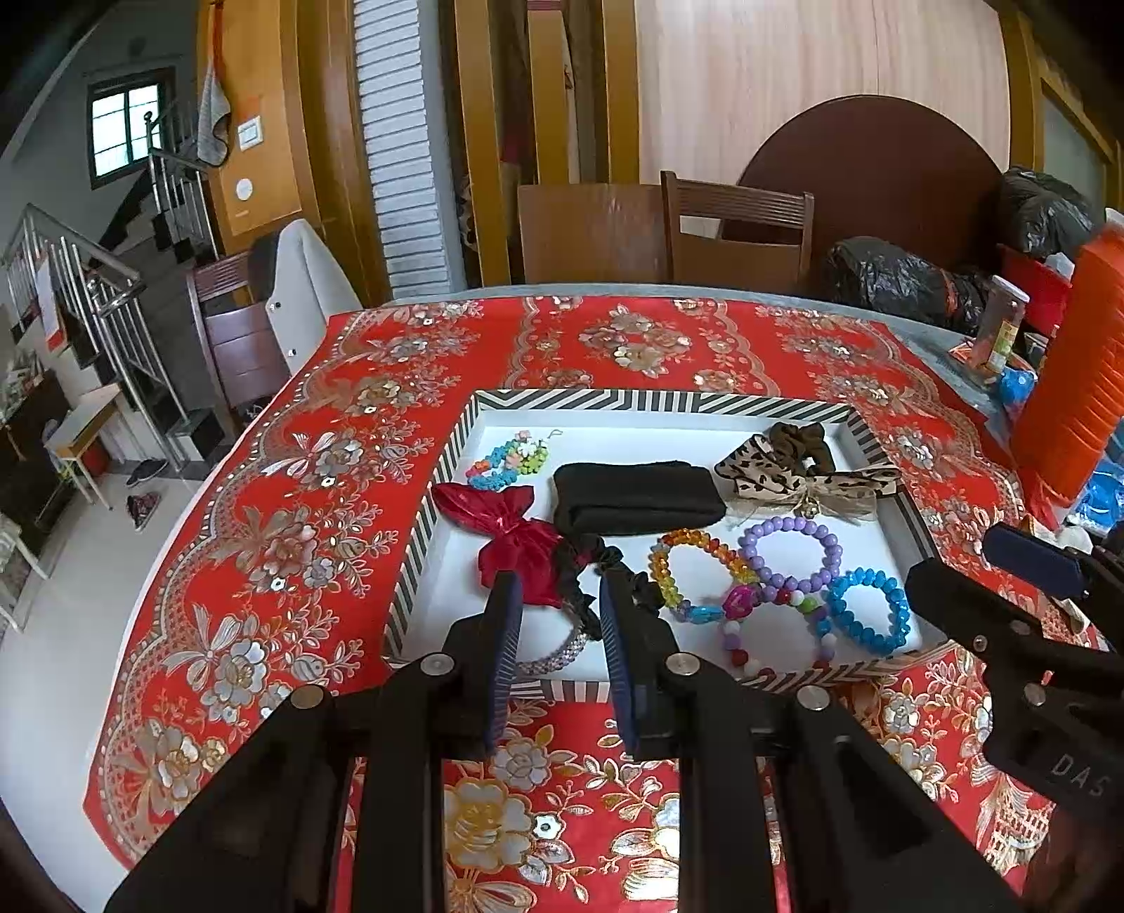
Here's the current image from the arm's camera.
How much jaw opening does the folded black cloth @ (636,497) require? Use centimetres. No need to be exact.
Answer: Roughly 4 centimetres.
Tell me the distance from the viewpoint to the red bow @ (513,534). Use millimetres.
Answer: 245 millimetres from the camera.
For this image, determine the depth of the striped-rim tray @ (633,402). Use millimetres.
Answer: Close to 335 millimetres.
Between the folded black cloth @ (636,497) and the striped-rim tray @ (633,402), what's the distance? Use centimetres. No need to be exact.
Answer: Roughly 10 centimetres in a straight line.
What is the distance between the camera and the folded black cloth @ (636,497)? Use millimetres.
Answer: About 261 millimetres from the camera.
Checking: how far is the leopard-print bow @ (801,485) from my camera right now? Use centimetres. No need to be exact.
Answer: Roughly 27 centimetres.
